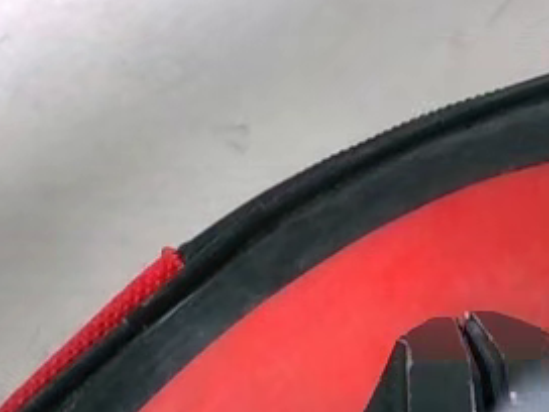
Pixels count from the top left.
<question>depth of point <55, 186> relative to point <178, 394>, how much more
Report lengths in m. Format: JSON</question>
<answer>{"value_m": 0.06}</answer>
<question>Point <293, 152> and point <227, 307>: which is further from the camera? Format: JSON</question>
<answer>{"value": "point <293, 152>"}</answer>
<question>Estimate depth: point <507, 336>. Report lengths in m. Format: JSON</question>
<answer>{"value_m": 0.08}</answer>
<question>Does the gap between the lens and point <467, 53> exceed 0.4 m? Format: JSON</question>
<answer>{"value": false}</answer>
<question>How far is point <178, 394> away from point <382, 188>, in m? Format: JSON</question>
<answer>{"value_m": 0.05}</answer>
